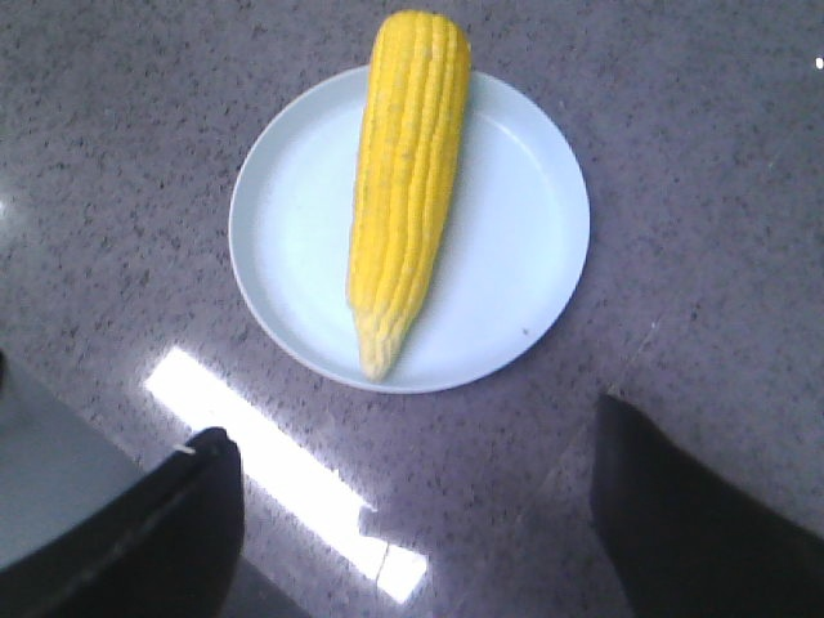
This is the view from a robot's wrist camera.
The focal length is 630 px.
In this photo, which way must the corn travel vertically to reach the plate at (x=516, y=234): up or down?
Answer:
down
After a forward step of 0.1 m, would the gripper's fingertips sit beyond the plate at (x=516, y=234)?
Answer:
no
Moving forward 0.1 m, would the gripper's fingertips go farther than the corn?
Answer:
no
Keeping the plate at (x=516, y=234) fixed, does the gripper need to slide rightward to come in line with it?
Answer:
yes
